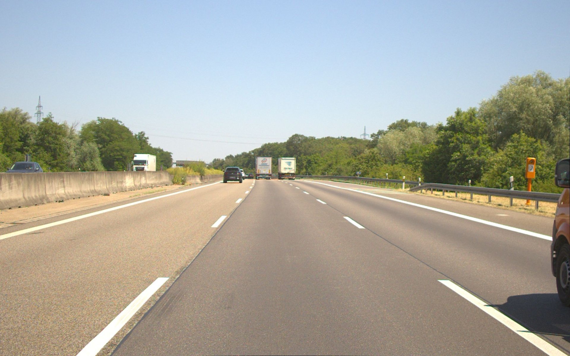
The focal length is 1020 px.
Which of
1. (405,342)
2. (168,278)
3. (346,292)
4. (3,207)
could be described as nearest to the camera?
(405,342)

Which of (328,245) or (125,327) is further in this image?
(328,245)

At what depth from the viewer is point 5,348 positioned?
824 cm

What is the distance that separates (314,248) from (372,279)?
16.0 feet

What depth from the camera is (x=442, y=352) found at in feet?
27.3

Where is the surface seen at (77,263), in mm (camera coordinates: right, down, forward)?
(-3055, 1317, 15153)

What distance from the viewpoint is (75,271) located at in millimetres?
14028

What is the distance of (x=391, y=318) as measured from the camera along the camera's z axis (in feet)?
33.2

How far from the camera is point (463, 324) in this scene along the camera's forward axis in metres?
9.87

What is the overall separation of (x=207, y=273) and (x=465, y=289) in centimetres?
356

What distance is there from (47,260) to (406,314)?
23.2 ft

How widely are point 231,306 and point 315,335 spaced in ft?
6.04

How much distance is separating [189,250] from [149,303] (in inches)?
269

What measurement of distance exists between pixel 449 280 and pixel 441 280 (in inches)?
4.0

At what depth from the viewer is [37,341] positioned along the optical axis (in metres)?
8.61

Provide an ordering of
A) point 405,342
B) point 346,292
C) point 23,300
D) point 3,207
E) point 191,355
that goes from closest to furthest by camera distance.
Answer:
point 191,355 < point 405,342 < point 23,300 < point 346,292 < point 3,207

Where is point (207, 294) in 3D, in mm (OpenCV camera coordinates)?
(-872, 1383, 11761)

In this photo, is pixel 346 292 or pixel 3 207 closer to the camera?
pixel 346 292

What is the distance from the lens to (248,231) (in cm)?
2302

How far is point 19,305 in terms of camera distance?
1069 cm

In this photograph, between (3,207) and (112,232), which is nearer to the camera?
(112,232)

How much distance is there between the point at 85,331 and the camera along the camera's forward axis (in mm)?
9109

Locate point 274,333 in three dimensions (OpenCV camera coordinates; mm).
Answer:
(-80, 1421, 9129)
